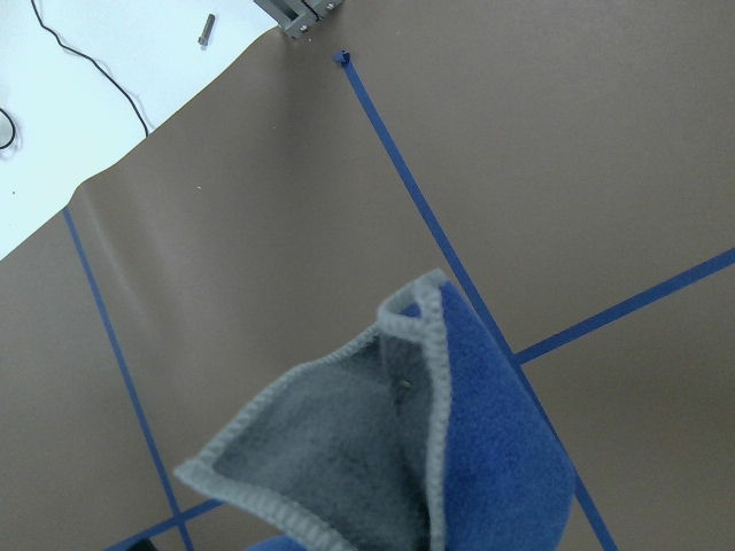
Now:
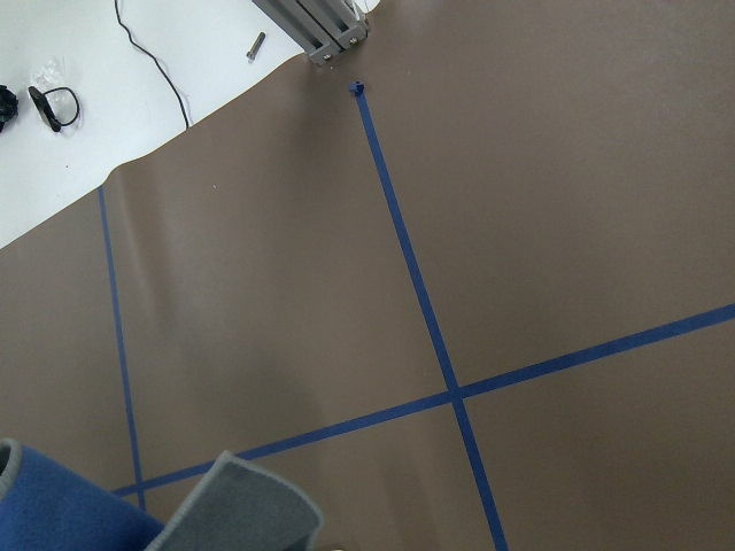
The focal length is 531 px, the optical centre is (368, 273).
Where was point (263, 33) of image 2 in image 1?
[212, 15]
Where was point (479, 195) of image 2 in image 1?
[500, 152]
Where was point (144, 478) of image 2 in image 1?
[181, 508]
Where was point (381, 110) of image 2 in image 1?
[375, 78]
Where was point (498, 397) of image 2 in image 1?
[558, 357]
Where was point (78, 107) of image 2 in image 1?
[13, 126]
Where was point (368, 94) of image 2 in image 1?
[356, 63]
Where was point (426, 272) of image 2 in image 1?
[456, 241]
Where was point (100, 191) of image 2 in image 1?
[66, 213]
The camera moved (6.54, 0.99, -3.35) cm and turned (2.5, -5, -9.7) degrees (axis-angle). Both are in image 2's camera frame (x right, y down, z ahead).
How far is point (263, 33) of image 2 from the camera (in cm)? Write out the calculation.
In image 1: (212, 15)
Lens distortion: small
With the camera's turn undone = (212, 15) rotated by (-2.5, 5, 9.7) degrees = (305, 29)
Disparity in x = 305 - 263 = 42 px
Pixels from centre = 305 - 368 = -63 px
Depth = (focal length × move right - pixels from centre × move ahead) / disparity = (531 × 6.54 - (-63) × (-3.35)) / 42 = (3472.74 - 211.05) / 42 = 3261.69 / 42 = 77.7 cm
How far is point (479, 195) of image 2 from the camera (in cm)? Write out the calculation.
In image 1: (500, 152)
Lens distortion: small
With the camera's turn undone = (500, 152) rotated by (-2.5, 5, 9.7) degrees = (566, 201)
Disparity in x = 566 - 479 = 87 px
Pixels from centre = 566 - 368 = 198 px
Depth = (focal length × move right - pixels from centre × move ahead) / disparity = (531 × 6.54 - 198 × (-3.35)) / 87 = (3472.74 - (-663.3)) / 87 = 4136.04 / 87 = 47.5 cm
